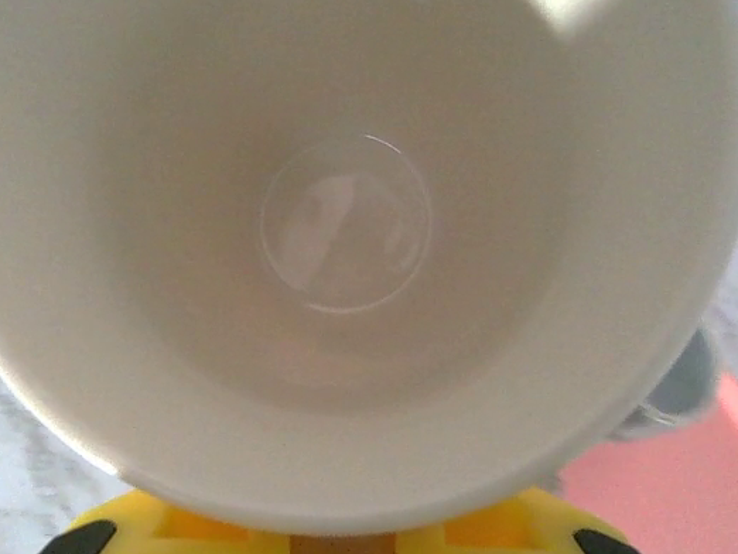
1. Is pixel x=539, y=38 less than 4 cm from the camera? (yes/no)
no
2. I'd like the distance from the camera to pixel x=283, y=211. In centimeters, please. Roughly is fine. Use a full sentence.
The distance from the camera to pixel x=283, y=211 is 13 cm.
3. Which is nearer to the camera, would you say: pixel x=520, y=12 or pixel x=72, y=546? Use a full sentence.
Of pixel x=520, y=12 and pixel x=72, y=546, the one in front from the camera's view is pixel x=72, y=546.
